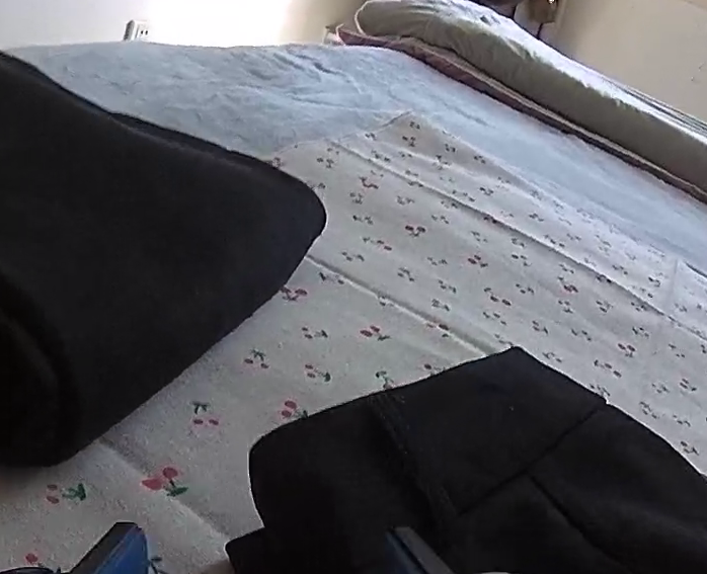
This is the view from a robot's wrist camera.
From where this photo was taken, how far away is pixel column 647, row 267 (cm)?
60.6 centimeters

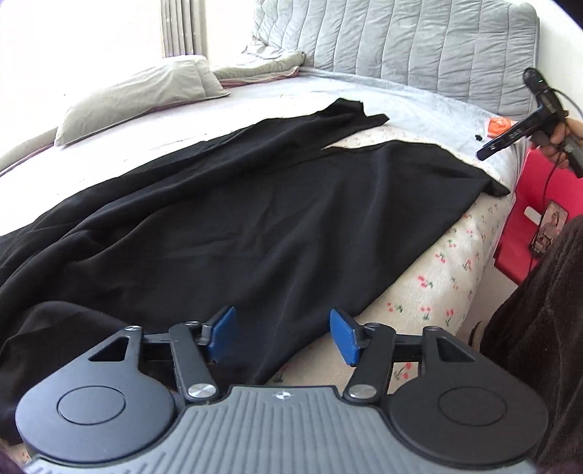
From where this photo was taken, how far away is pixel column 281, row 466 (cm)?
3.8 centimeters

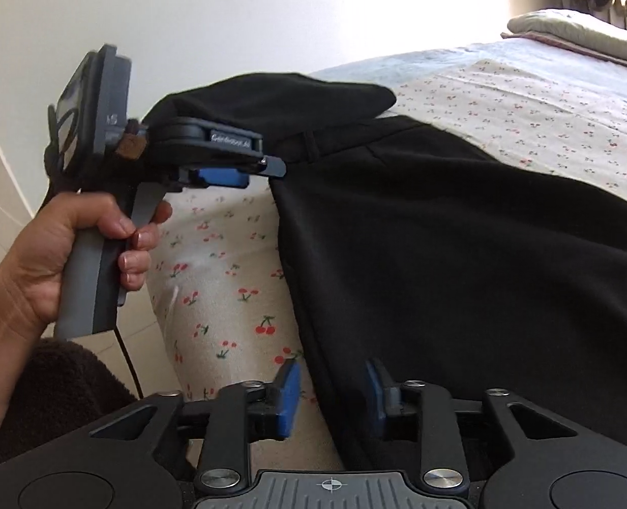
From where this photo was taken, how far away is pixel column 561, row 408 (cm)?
12.2 centimeters

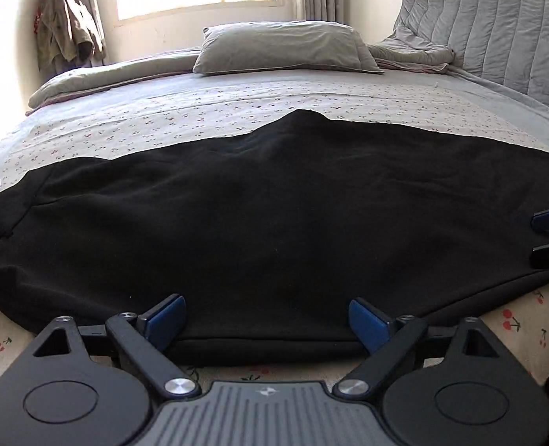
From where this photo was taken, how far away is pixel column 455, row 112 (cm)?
54.0 centimeters

